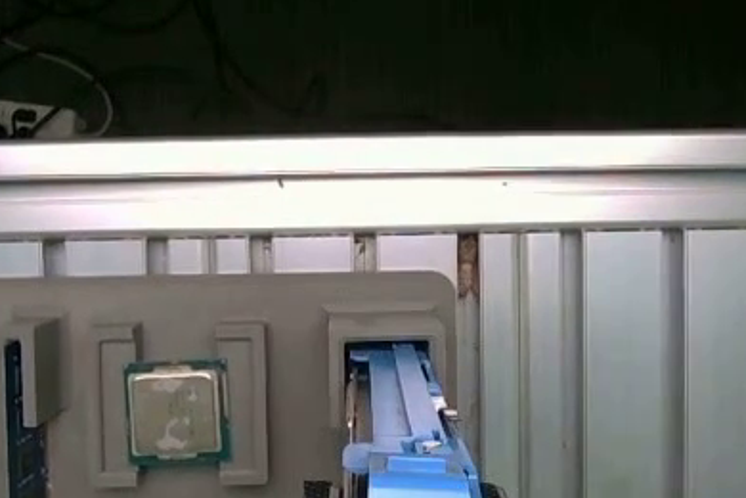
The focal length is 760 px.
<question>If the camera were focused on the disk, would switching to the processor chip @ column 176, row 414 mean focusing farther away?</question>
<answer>yes</answer>
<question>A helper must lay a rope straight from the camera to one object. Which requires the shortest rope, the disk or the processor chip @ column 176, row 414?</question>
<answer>the disk</answer>
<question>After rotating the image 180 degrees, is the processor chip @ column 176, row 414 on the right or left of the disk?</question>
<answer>right</answer>
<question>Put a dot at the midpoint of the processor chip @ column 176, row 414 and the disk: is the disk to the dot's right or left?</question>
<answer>right</answer>
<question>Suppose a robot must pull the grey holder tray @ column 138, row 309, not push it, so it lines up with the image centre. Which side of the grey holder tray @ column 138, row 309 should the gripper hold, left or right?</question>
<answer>right</answer>
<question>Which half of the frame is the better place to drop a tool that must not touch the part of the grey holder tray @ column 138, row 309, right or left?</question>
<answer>right</answer>
